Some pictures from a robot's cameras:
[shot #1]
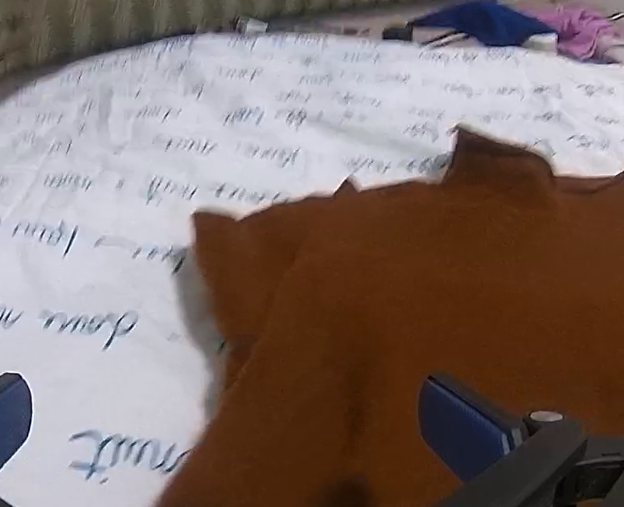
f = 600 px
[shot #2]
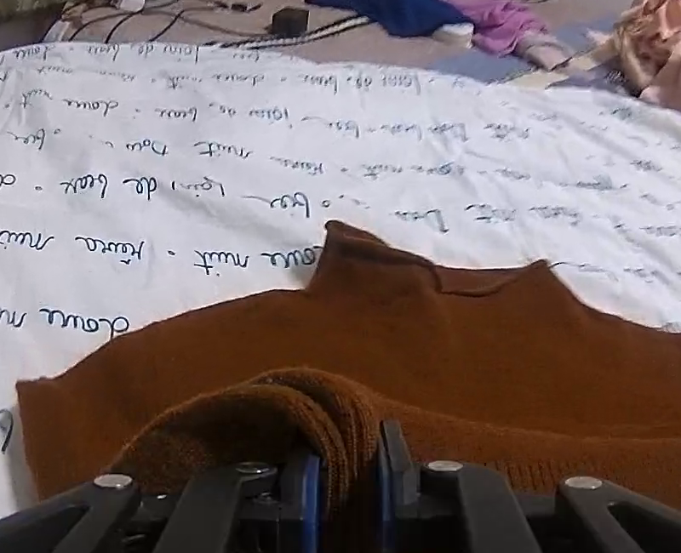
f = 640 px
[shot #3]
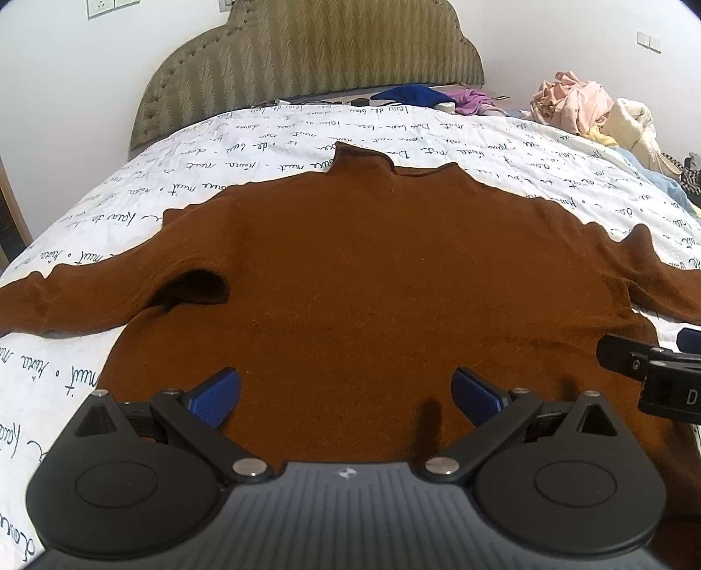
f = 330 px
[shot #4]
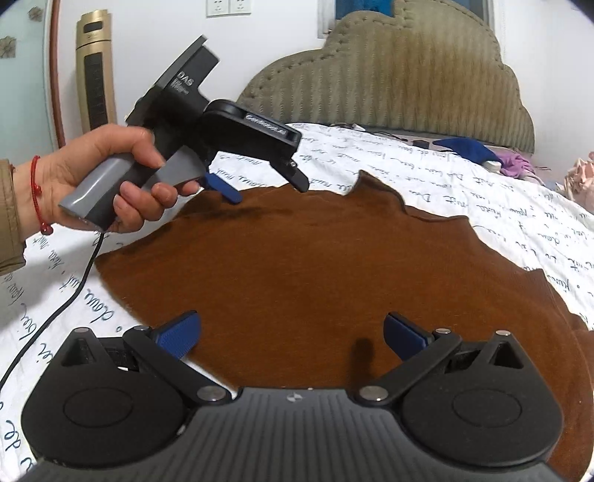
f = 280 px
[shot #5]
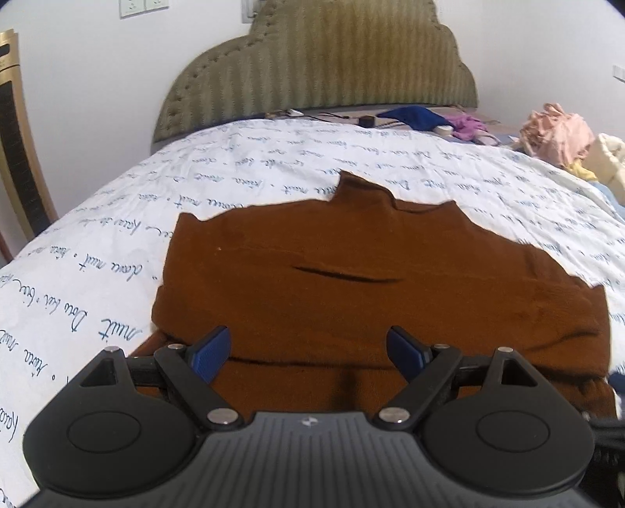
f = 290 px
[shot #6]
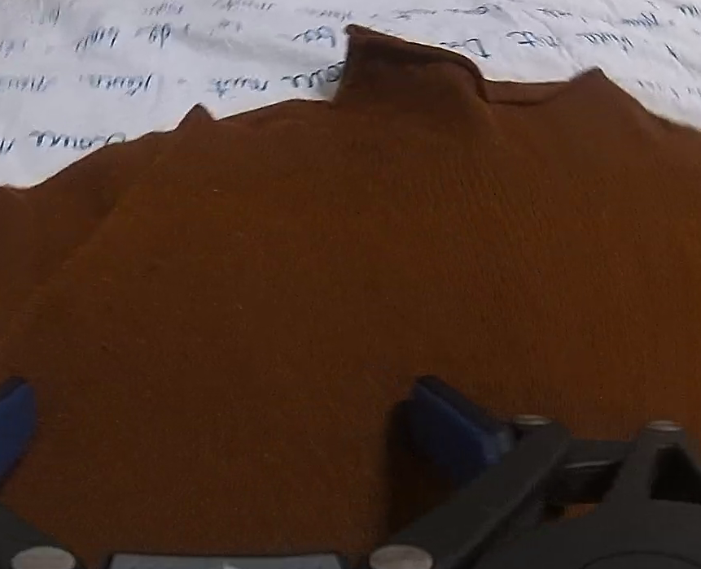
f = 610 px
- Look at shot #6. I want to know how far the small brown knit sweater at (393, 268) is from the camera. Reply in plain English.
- The small brown knit sweater at (393, 268) has a depth from the camera of 19.9 centimetres.
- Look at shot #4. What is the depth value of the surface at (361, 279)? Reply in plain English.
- Relative to the camera, the surface at (361, 279) sits at a depth of 21.5 centimetres.
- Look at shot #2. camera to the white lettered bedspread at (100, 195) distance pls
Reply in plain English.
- The estimated depth of the white lettered bedspread at (100, 195) from the camera is 40.3 centimetres.
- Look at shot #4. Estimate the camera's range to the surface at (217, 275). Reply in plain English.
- The surface at (217, 275) has a depth from the camera of 21.2 centimetres.
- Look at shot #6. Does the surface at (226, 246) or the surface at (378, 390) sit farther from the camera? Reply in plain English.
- Looking at the surface at (226, 246) and the surface at (378, 390), the one further back is the surface at (226, 246).
